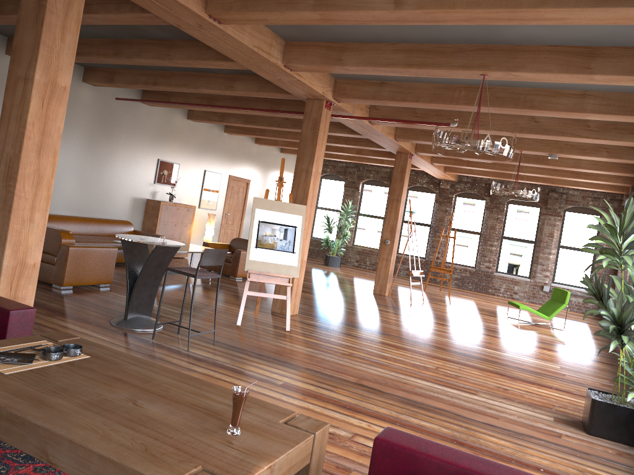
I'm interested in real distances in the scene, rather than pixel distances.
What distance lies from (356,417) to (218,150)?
10371mm

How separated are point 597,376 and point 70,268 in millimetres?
6919

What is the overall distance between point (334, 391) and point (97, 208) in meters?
7.44

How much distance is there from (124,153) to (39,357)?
8779 millimetres

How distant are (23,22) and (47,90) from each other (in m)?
0.50

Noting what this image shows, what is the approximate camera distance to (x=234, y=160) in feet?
47.1

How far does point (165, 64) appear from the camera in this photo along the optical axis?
7.34m

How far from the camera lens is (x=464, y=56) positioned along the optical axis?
17.9 feet

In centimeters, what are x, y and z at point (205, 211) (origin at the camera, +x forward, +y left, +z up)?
(1358, 275, 2)

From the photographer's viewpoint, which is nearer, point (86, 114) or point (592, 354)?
point (592, 354)

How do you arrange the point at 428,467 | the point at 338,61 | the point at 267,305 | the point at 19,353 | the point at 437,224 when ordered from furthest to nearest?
the point at 437,224 → the point at 267,305 → the point at 338,61 → the point at 19,353 → the point at 428,467

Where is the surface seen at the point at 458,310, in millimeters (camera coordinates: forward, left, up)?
(11275, -2908, -2029)

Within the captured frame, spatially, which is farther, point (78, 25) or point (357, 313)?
point (357, 313)

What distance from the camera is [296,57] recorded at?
20.5ft

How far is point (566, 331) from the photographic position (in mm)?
10916

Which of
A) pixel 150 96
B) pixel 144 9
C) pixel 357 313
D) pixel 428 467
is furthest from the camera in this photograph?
pixel 150 96

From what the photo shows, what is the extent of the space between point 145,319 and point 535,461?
390 cm

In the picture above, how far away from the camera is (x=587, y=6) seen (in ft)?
12.0

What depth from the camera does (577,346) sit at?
9.31m

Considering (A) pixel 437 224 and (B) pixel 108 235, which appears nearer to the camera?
(B) pixel 108 235

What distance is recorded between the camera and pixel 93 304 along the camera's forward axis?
643 cm

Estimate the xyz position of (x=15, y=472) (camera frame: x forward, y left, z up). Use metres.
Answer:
(2.61, 1.44, -1.24)

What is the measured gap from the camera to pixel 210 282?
31.4ft
